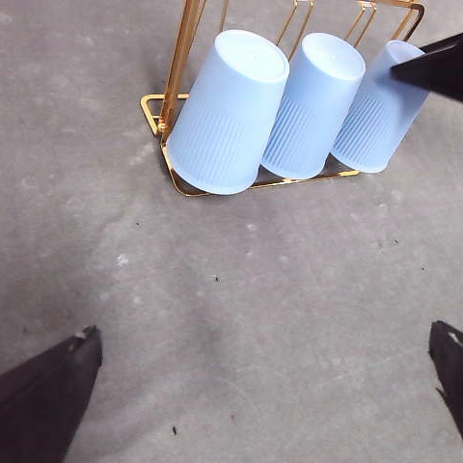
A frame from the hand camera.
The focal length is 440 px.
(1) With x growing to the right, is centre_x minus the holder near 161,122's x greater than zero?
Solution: Yes
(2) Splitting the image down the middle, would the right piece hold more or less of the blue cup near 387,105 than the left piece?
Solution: More
